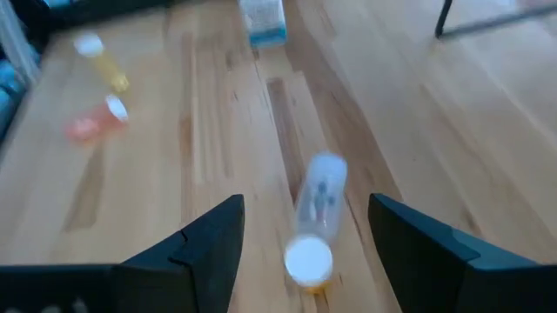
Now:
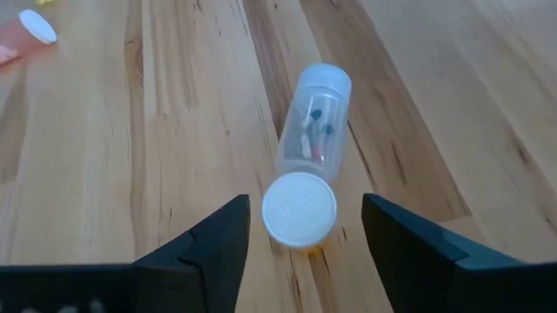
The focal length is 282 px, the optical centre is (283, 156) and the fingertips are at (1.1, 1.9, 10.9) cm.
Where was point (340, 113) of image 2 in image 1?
[339, 188]
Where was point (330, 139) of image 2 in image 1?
[331, 207]
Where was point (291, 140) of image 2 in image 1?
[304, 208]
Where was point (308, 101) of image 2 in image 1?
[317, 178]
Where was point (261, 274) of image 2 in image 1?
[278, 308]
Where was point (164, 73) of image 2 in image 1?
[208, 149]
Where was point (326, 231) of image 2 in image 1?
[325, 275]
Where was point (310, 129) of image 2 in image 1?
[317, 200]
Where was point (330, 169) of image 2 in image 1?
[330, 231]
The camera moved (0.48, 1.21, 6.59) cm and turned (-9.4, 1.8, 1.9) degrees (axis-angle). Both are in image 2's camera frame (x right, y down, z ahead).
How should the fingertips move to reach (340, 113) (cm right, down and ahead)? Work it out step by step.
In image 1: (339, 188)
Lens distortion: small
Without the rotation = (339, 188) rotated by (9.4, -1.8, -1.9) degrees = (330, 140)
Disparity in y = 140 − 113 = 27 px
Pixels from centre = 140 − 156 = -16 px
Depth = (focal length × move down − pixels from centre × move ahead) / disparity = (282 × 1.21 − (-16) × 6.59) / 27 = (341.22 − (-105.44)) / 27 = 446.66 / 27 = 16.5 cm
Right of the camera = (x − centre x) × depth / focal length = (340 − 283) × 16.5 / 282 = 3.3 cm
Down from the camera = (y − centre y) × depth / focal length = (113 − 156) × 16.5 / 282 = -2.5 cm
From the fingertips = (right, down, depth) − fingertips = (3.3, -2.5, 16.5) − (1.1, 1.9, 10.9) = (2.2, -4.4, 5.6) cm
If I closed now, would that point be between the fingertips? no
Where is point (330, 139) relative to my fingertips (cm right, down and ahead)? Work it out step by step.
In image 1: (331, 207)
Lens distortion: small
Without the rotation = (331, 207) rotated by (9.4, -1.8, -1.9) degrees = (322, 159)
Disparity in y = 159 − 139 = 20 px
Pixels from centre = 159 − 156 = 3 px
Depth = (focal length × move down − pixels from centre × move ahead) / disparity = (282 × 1.21 − 3 × 6.59) / 20 = (341.22 − 19.77) / 20 = 321.45 / 20 = 16.1 cm
Right of the camera = (x − centre x) × depth / focal length = (330 − 283) × 16.1 / 282 = 2.7 cm
Down from the camera = (y − centre y) × depth / focal length = (139 − 156) × 16.1 / 282 = -1.0 cm
From the fingertips = (right, down, depth) − fingertips = (2.7, -1.0, 16.1) − (1.1, 1.9, 10.9) = (1.6, -2.9, 5.2) cm
If I closed now, would that point be between the fingertips? no
